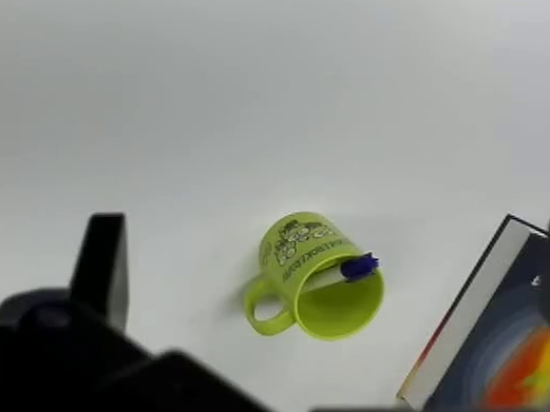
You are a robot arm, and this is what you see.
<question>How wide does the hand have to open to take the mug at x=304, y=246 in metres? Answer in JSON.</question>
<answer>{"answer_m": 0.117}</answer>
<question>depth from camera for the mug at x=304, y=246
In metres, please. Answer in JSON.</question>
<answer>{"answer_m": 0.694}</answer>
